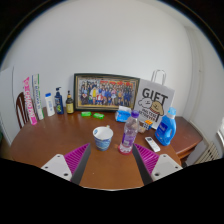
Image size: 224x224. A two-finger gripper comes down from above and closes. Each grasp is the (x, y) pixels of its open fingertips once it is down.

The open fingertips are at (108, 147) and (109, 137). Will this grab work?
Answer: Yes

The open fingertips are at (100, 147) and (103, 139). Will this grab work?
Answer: Yes

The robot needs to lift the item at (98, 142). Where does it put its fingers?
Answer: [[92, 138], [111, 143]]

